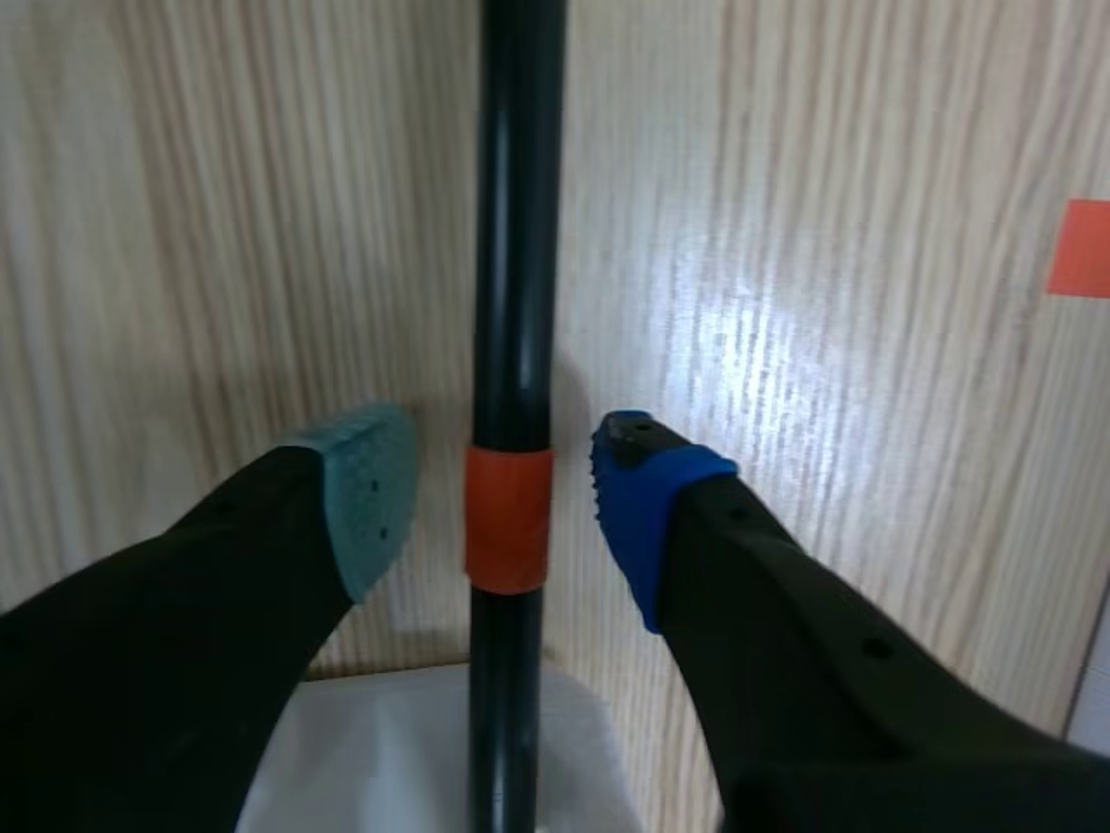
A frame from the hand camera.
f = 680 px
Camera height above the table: 11cm.
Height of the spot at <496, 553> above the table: 4cm.
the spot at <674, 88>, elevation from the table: 0cm.
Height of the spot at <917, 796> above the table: 9cm.
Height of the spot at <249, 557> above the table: 5cm.
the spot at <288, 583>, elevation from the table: 5cm.
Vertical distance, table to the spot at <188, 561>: 6cm.
